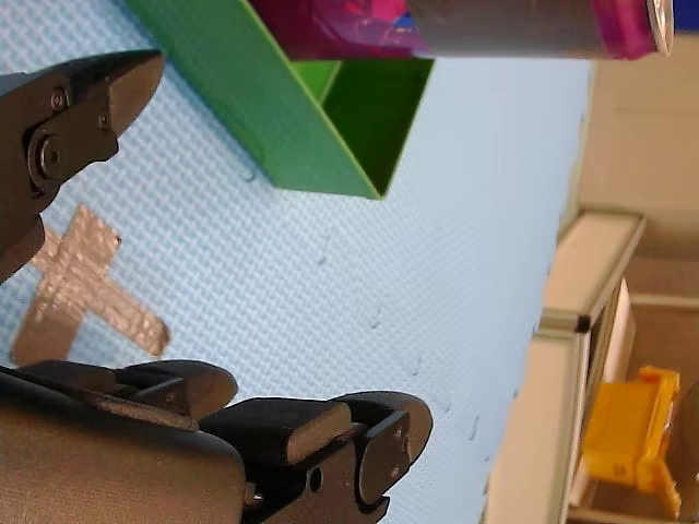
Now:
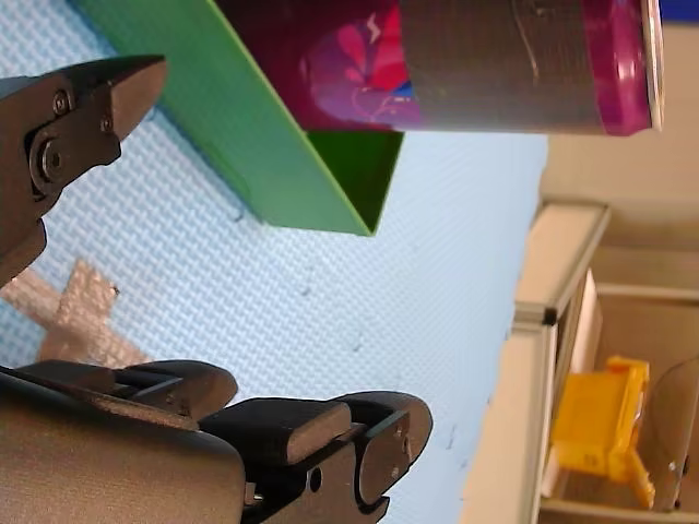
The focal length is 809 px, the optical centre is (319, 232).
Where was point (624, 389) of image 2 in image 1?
[654, 398]
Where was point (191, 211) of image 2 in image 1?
[201, 166]
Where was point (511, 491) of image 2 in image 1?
[540, 499]
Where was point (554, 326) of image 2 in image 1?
[587, 334]
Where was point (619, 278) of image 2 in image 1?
[653, 289]
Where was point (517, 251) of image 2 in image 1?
[545, 244]
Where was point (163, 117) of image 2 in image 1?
[173, 70]
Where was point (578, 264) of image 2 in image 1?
[612, 273]
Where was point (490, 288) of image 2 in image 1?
[517, 279]
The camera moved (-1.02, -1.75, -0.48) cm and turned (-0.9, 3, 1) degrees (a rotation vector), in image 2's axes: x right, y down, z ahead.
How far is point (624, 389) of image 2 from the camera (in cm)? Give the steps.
In image 1: (654, 398)
Lens distortion: too large to triangulate
Estimated depth ~ 137.9 cm
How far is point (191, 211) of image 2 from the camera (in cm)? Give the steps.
In image 1: (201, 166)
Lens distortion: small
With the camera's turn undone = (201, 166) rotated by (0.9, -3, -1) degrees = (156, 155)
Shift in y = 155 - 211 = -56 px
Pixels from centre = 155 - 232 = -77 px
Depth = (focal length * move down - pixels from centre * move ahead) / shift = (809 * (-1.75) - (-77) * (-0.48)) / (-56) = (-1415.75 - 36.96) / (-56) = -1452.71 / (-56) = 25.9 cm
